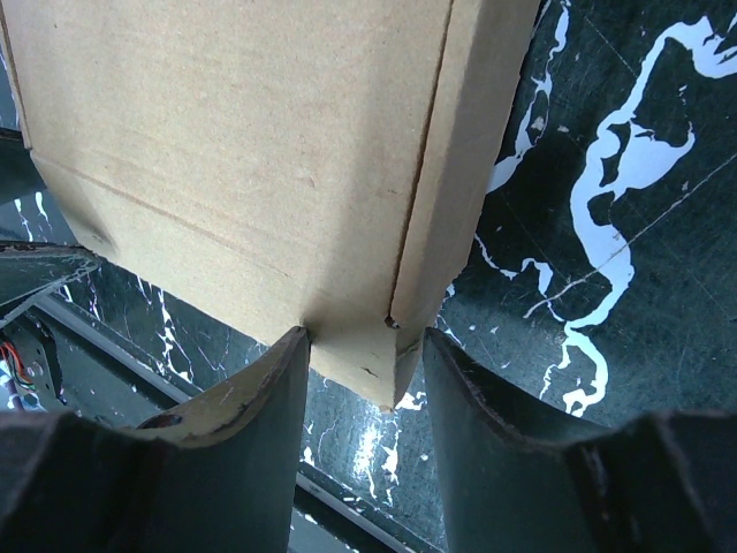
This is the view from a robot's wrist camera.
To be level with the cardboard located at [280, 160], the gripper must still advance 1.9 cm.
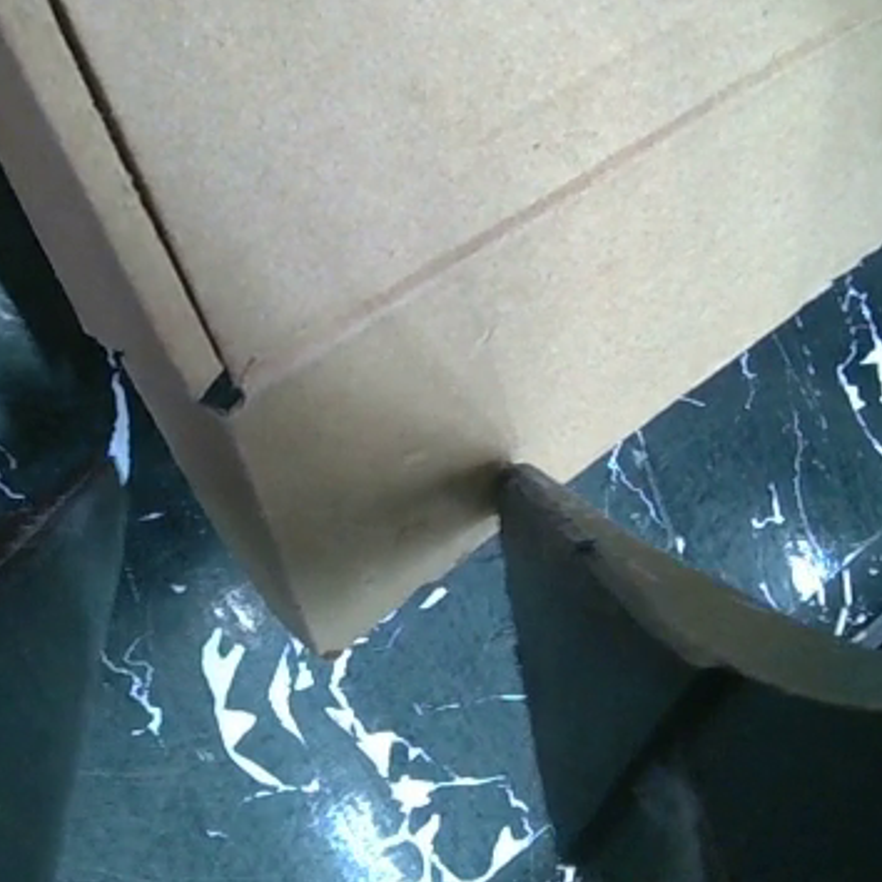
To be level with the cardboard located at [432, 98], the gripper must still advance 2.4 cm.
